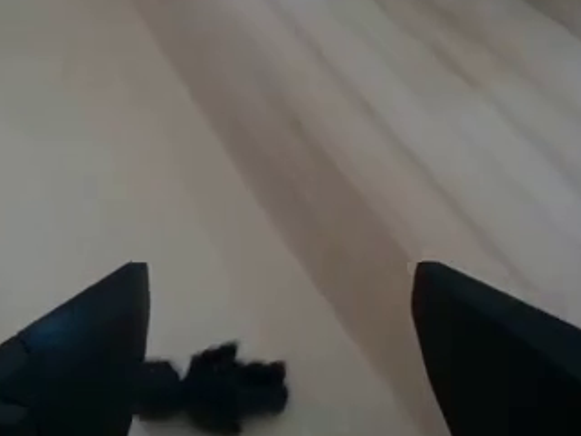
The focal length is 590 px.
Along the camera's viewing axis, the black trinket at pixel (219, 388) is 13.1 centimetres out.
The actual distance between the surface at (505, 371) and the black trinket at pixel (219, 388) is close to 6.9 centimetres.
From where the picture was taken, the surface at (534, 272) is about 16.5 centimetres away.
Relative to the camera, the surface at (185, 350) sits at a depth of 14.0 centimetres.
